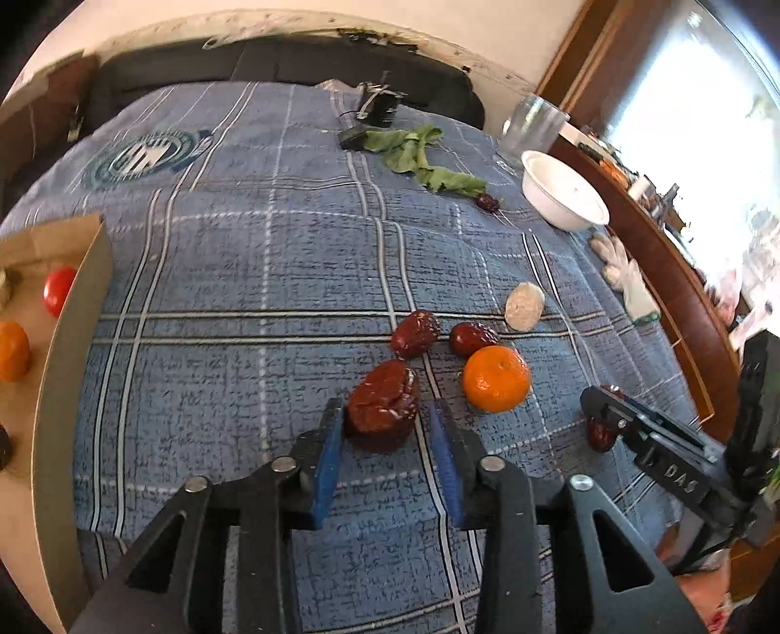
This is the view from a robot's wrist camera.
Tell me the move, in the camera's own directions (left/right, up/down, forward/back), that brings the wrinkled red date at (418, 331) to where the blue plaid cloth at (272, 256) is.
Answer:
left 8.6 centimetres, up 4.5 centimetres and forward 1.4 centimetres
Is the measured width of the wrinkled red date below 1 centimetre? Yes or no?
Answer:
no
